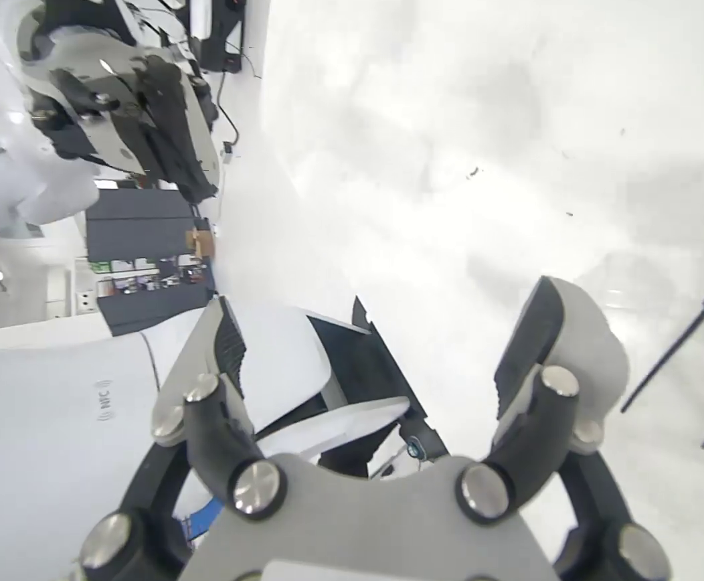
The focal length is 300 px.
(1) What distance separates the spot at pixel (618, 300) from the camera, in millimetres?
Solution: Approximately 157 mm.
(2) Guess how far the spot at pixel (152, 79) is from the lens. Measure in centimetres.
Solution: Its depth is about 13.7 cm.
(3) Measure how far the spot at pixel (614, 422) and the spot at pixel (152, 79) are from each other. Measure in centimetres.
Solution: Approximately 30.1 cm.
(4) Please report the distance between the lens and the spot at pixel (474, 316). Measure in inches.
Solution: The depth is 9.4 in.
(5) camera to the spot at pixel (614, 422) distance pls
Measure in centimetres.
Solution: The depth is 16.9 cm.
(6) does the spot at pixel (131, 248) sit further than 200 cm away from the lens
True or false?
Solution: True.
